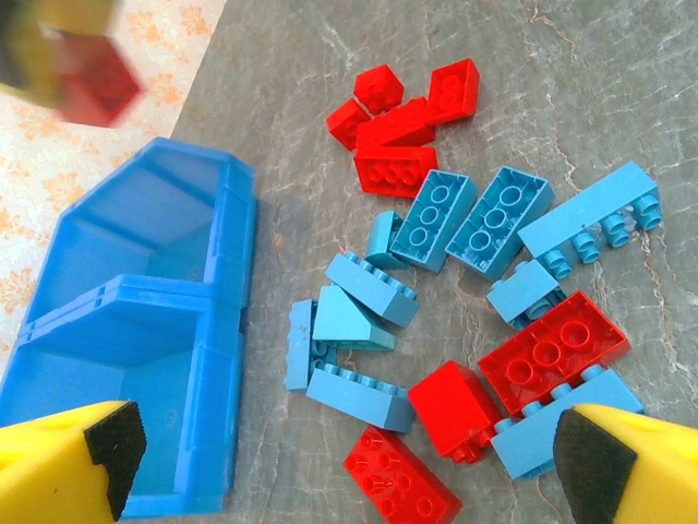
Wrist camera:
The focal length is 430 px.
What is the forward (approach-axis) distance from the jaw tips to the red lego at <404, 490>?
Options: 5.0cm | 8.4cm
8.4cm

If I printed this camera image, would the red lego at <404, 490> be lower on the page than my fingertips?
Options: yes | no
yes

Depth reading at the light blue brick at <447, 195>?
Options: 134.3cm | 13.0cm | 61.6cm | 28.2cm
28.2cm

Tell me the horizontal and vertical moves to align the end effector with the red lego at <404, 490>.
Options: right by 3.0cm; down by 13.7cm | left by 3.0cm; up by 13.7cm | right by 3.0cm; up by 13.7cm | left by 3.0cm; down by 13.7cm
right by 3.0cm; down by 13.7cm

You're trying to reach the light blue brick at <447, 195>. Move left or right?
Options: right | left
right

